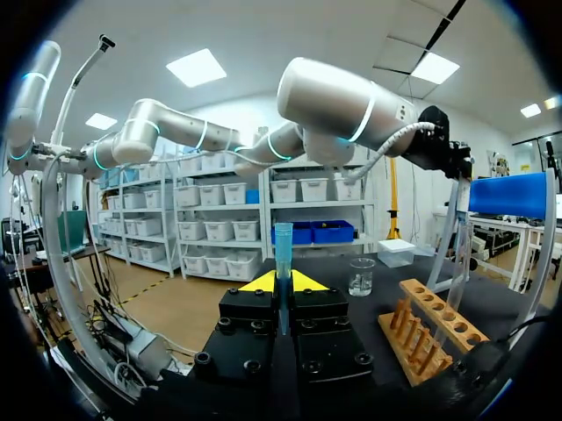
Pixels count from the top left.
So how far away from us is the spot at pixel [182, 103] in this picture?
about 91.6 inches
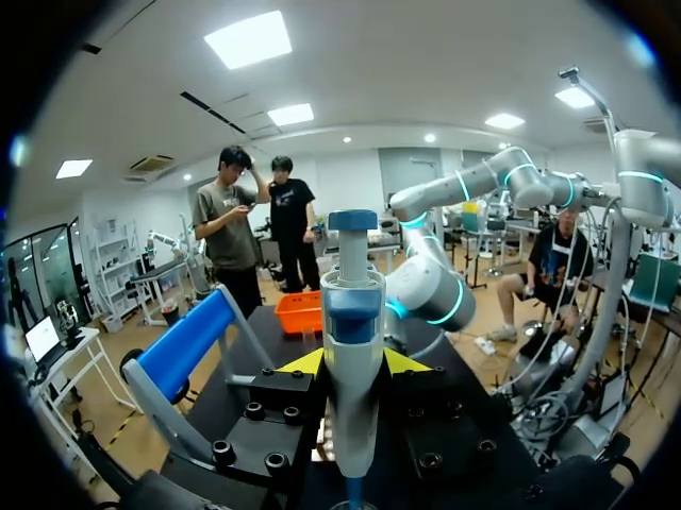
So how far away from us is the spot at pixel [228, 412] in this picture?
about 15.0 inches
